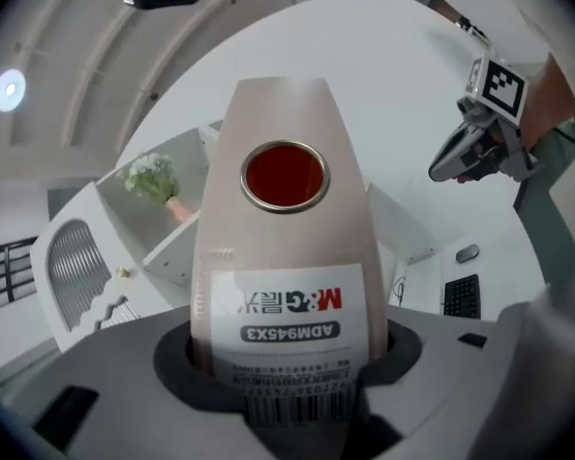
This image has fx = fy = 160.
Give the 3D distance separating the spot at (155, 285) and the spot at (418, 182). 0.913m
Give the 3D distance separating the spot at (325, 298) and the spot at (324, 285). 0.005m
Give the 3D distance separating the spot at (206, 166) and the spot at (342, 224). 0.713m
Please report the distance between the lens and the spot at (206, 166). 0.609m
